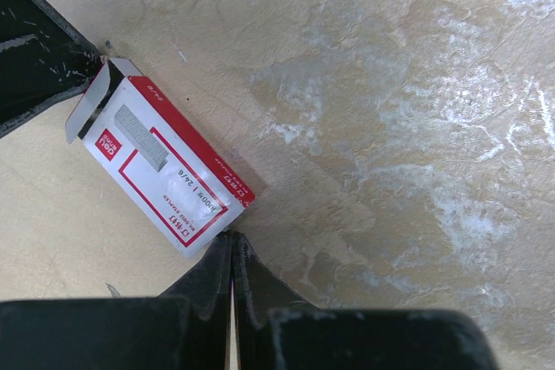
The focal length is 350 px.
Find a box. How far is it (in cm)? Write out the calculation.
Pixel: (140, 138)
Edge pixels: (87, 89), (226, 226)
Size in pixels = √((226 − 87)² + (226 − 89)²) = 195 px
True size ≈ 7.6 cm
Depth = focal length × true size / size in pixels = 350 × 7.6 / 195 = 13.6 cm
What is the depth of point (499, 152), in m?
0.109
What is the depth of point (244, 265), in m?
0.103
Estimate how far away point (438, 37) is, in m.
0.105
